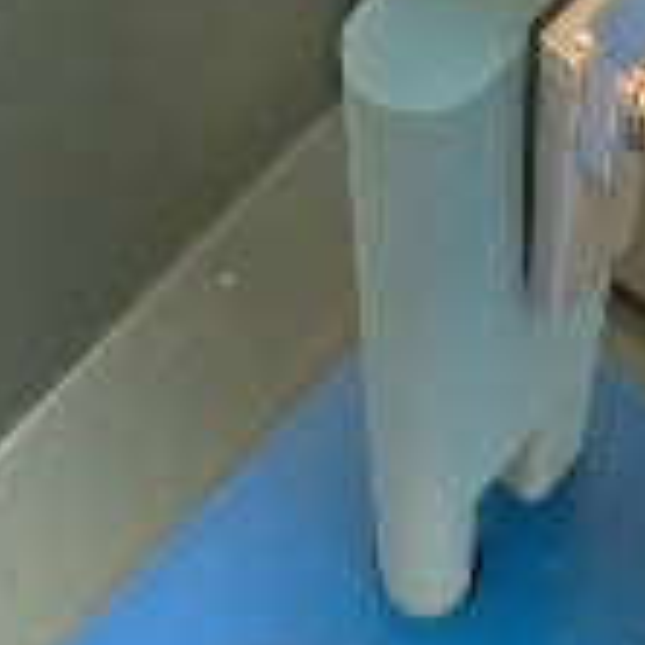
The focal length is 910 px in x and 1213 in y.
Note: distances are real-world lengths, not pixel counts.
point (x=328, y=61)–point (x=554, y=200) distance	235 millimetres
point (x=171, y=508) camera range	266 millimetres
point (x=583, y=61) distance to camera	111 millimetres
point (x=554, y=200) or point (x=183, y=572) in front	point (x=554, y=200)
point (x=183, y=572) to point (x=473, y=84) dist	115 millimetres
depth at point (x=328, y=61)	350 millimetres
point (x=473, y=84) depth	113 millimetres
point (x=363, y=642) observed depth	184 millimetres
